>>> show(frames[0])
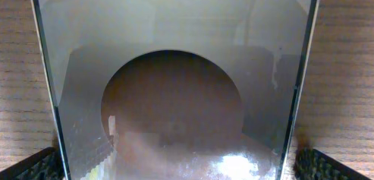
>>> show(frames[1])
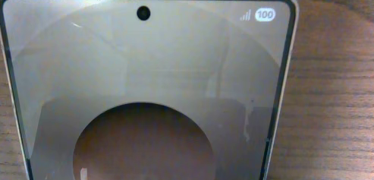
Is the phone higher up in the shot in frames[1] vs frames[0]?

No

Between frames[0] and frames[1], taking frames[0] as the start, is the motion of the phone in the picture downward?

Yes

